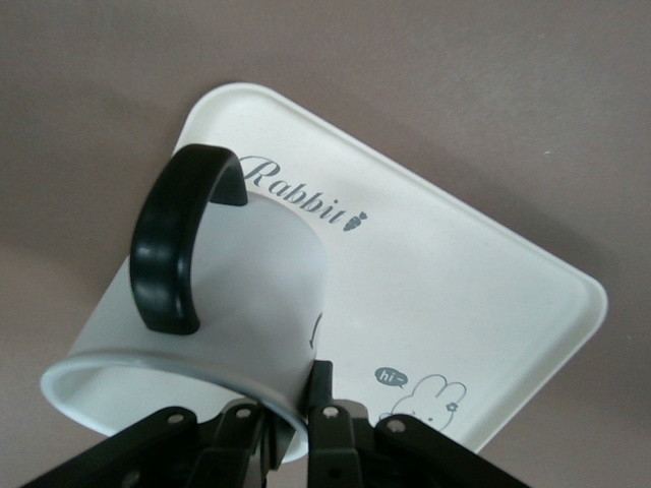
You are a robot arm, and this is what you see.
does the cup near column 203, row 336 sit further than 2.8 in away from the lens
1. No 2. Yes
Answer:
2. Yes
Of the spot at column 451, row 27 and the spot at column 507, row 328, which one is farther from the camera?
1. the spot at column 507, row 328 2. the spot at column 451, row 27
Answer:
1. the spot at column 507, row 328
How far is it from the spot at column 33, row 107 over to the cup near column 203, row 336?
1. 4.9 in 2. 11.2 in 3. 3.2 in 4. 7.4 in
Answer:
4. 7.4 in
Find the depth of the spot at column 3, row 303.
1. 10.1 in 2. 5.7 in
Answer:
1. 10.1 in
